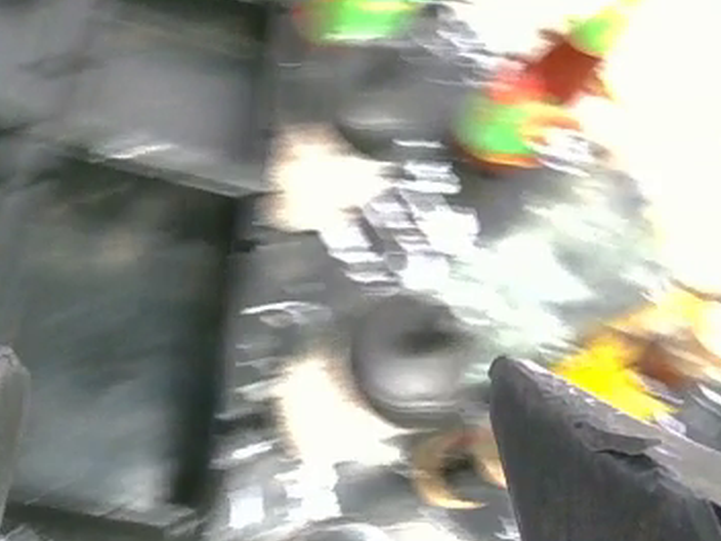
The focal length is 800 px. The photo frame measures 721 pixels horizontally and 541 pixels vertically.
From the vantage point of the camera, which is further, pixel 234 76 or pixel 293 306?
pixel 234 76

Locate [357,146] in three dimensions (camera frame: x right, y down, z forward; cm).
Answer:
(-0.3, -8.2, 53.1)

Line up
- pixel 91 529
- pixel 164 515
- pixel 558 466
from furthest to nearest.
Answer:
pixel 164 515 > pixel 91 529 > pixel 558 466

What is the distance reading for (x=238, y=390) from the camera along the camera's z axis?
1.416ft

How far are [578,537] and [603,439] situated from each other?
0.053 ft

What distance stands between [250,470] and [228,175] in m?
0.155

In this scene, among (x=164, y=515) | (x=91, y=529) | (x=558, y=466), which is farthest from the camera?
(x=164, y=515)

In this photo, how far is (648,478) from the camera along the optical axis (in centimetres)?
9.4

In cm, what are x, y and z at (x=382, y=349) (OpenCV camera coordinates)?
(1.1, 4.6, 47.0)

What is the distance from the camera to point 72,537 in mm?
338

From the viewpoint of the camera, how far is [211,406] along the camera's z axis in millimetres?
423

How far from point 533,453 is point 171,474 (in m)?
0.305

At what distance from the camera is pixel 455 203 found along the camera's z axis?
0.546 meters

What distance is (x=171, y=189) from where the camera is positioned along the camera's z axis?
45.8 centimetres

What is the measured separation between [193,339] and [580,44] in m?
0.272

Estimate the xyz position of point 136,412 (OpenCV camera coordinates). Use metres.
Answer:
(-0.116, 0.074, 0.404)

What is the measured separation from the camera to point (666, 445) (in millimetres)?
103

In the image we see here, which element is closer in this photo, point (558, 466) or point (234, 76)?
point (558, 466)

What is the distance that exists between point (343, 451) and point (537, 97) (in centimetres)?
24.3

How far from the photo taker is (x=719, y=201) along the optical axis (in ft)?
1.988

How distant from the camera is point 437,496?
450 millimetres

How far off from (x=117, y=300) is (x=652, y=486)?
368 millimetres
